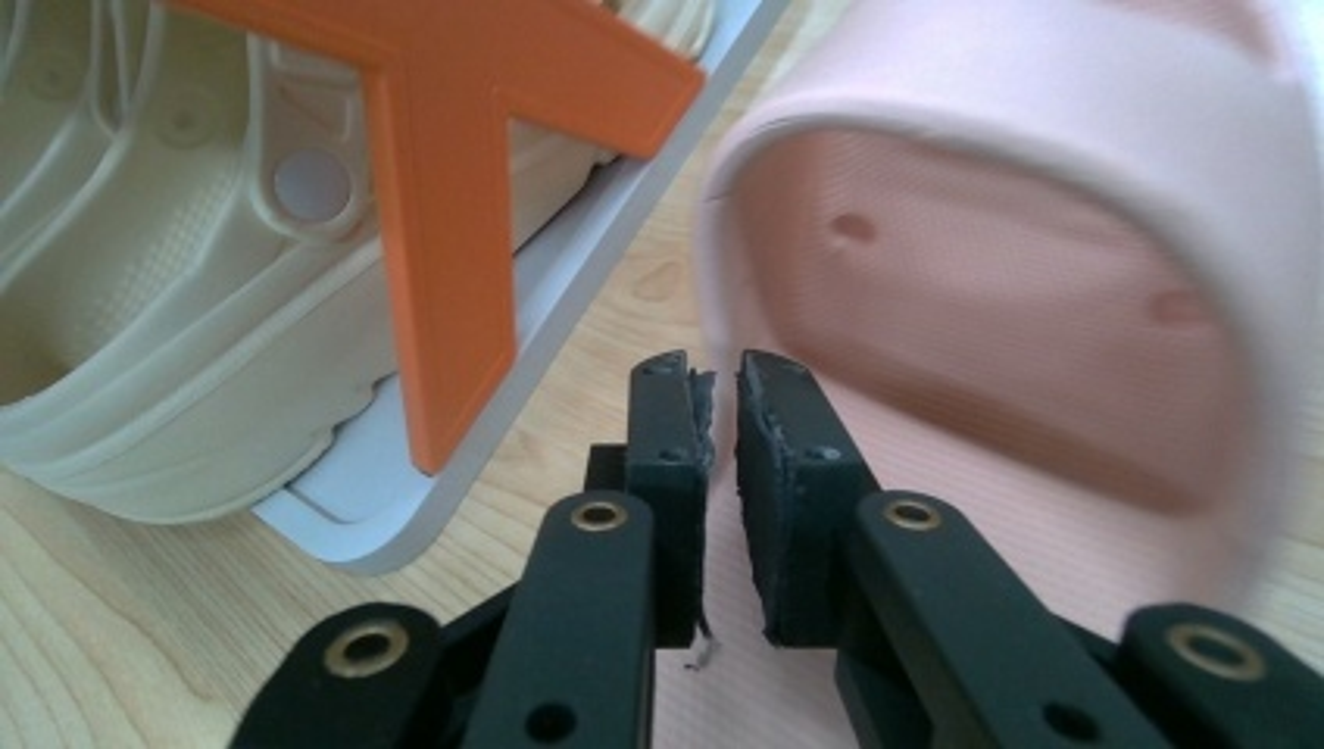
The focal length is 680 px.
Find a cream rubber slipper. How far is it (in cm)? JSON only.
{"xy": [195, 319], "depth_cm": 14.7}
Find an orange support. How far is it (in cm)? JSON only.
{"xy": [469, 63], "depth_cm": 13.5}
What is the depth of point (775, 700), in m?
0.132
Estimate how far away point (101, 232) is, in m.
0.184
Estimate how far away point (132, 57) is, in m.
0.182
